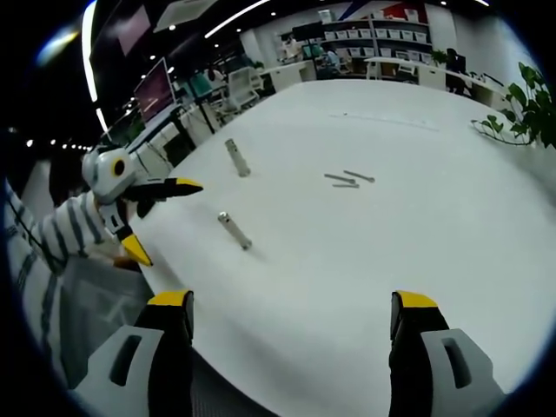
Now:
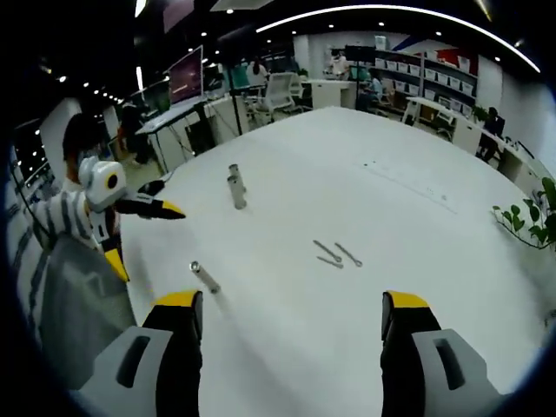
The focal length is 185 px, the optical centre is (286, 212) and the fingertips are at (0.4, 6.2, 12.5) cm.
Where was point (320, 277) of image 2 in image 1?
[342, 199]
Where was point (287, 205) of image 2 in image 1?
[288, 159]
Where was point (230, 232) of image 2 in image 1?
[244, 194]
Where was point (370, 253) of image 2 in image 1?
[377, 171]
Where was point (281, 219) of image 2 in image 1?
[287, 169]
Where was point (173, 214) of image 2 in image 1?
[189, 188]
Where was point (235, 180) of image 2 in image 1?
[235, 149]
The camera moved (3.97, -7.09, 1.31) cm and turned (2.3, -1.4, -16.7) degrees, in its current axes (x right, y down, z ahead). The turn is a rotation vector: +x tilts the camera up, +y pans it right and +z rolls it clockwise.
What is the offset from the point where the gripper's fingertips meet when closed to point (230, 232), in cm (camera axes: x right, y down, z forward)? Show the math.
Same point in image 1: (244, 194)
Lens distortion: small
With the camera's turn undone = (244, 194) rotated by (-2.3, 1.4, 16.7) degrees = (255, 191)
Parallax in y = 191 - 232 = -41 px
Pixels from centre = 191 - 212 = -21 px
Depth = (focal length × move down - pixels from centre × move ahead) / parallax = (185 × (-7.09) - (-21) × 1.31) / (-41) = (-1311.65 - (-27.51)) / (-41) = -1284.14 / (-41) = 31.3 cm
Right of the camera ≈ -9.7 cm
Down from the camera ≈ 3.4 cm
From the fingertips = (right, down, depth) - fingertips = (-9.7, 3.4, 31.3) - (0.4, 6.2, 12.5) = (-10.1, -2.8, 18.8) cm
Would closing now pinch that exact spot? no
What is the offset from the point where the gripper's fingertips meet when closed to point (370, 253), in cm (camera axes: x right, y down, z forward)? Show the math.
Same point in image 1: (377, 171)
Lens distortion: too large to triangulate
Estimated depth ≈ 25.1 cm
Right of the camera ≈ 12.5 cm
Down from the camera ≈ 6.0 cm
From the fingertips = (right, down, depth) - fingertips = (12.5, 6.0, 25.1) - (0.4, 6.2, 12.5) = (12.1, -0.2, 12.6) cm
Would closing now pinch that exact spot? no
